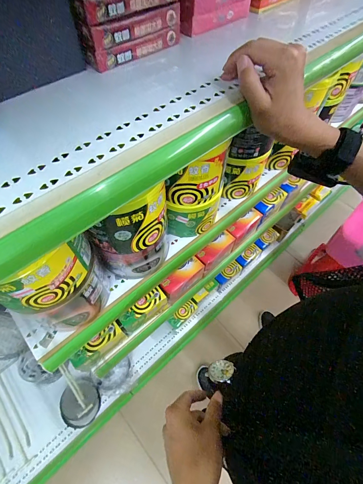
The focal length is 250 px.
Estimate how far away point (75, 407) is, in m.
0.913
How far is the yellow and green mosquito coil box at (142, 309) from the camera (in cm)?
68.6
